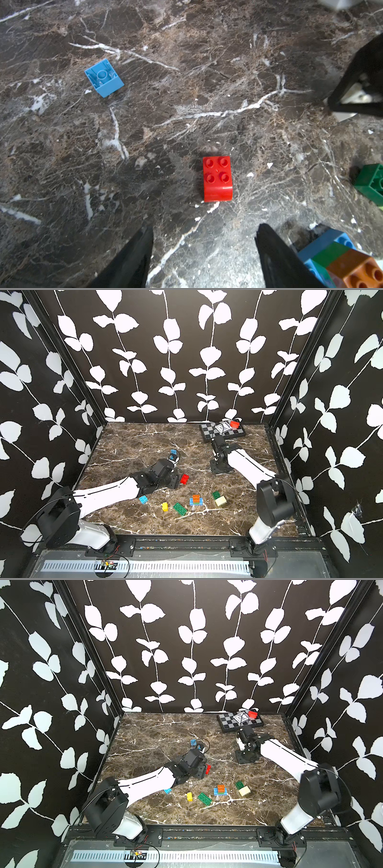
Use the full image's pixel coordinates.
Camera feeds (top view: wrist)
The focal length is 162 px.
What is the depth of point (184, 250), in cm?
17.9
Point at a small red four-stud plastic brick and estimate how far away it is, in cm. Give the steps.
Position in the image: (217, 178)
Endpoints: (203, 179), (232, 178)
Size in pixels = sqrt((232 - 203)^2 + (179 - 178)^2) = 29 px
Physical size ≈ 3.1 cm
Distance from the camera = focal length * physical size / size in pixels = 162 * 3.1 / 29 = 17.3 cm
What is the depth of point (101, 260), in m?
0.174
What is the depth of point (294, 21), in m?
0.265
